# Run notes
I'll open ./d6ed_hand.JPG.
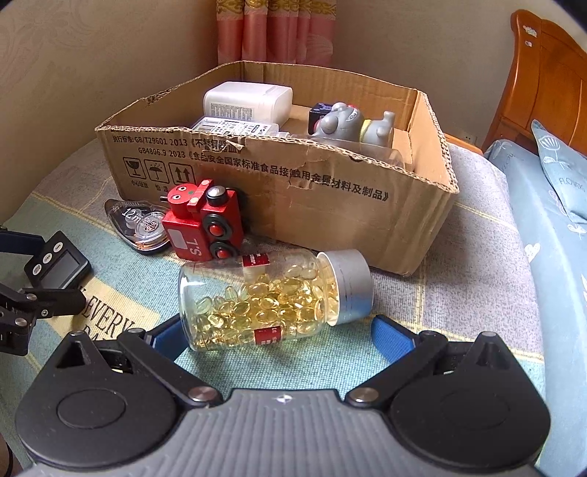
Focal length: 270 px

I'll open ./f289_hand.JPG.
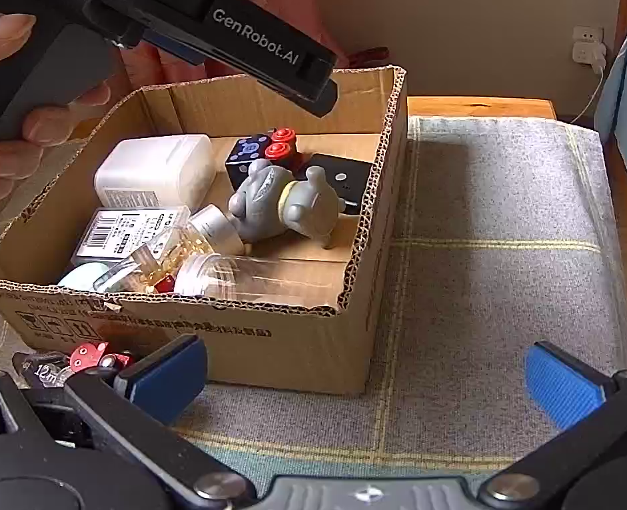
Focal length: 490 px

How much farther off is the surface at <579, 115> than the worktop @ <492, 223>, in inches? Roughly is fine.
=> 34 in
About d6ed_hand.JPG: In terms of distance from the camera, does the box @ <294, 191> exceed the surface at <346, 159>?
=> yes
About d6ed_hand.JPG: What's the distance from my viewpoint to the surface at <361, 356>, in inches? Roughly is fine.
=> 6 in
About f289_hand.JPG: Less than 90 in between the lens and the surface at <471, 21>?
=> yes
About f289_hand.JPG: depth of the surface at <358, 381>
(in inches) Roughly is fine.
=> 10 in
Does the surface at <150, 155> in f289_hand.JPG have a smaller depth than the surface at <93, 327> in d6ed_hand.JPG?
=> no
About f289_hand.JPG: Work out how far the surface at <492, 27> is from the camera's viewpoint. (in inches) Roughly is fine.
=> 44 in
